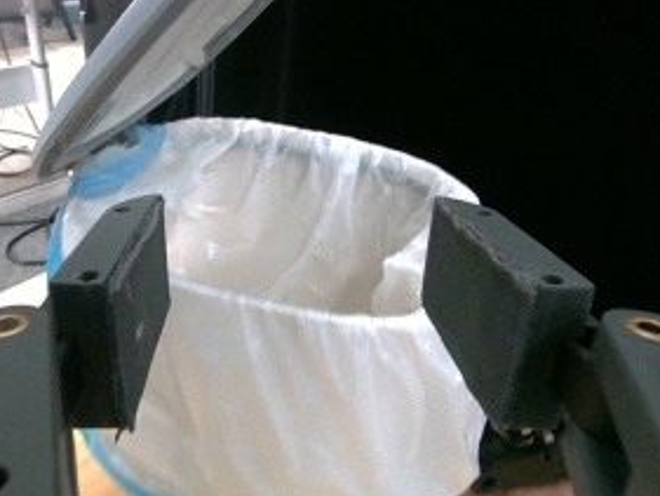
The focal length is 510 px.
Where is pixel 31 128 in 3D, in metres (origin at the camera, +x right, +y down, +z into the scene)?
(-1.377, -0.555, 2.191)

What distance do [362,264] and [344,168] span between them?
6.9 cm

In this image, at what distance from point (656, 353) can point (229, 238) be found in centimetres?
29.9

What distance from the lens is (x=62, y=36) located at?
11.380ft

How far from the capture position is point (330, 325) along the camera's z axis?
197mm

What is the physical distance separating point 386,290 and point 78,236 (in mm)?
173

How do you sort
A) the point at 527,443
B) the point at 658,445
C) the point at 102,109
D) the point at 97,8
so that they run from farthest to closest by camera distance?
the point at 97,8, the point at 527,443, the point at 102,109, the point at 658,445

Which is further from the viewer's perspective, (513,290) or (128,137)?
(128,137)

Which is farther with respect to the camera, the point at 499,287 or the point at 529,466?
the point at 529,466

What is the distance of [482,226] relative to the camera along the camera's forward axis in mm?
99

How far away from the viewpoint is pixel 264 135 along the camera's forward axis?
346 mm

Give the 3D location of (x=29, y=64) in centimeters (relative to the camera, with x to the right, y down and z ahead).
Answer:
(-113.9, -69.7, 179.2)

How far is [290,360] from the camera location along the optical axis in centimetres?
20.4

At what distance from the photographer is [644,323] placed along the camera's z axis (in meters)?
0.078

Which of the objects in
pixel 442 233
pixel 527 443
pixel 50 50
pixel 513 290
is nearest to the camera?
pixel 513 290

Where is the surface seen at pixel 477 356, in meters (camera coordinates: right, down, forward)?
(0.026, 0.019, 0.095)

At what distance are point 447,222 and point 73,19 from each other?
4.390m

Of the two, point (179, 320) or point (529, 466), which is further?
point (529, 466)

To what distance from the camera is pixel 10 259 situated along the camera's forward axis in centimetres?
148.2

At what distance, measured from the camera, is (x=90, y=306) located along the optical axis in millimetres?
73

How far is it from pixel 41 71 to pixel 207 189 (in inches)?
74.76

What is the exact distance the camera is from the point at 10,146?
2.029 m

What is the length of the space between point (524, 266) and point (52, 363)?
0.071m
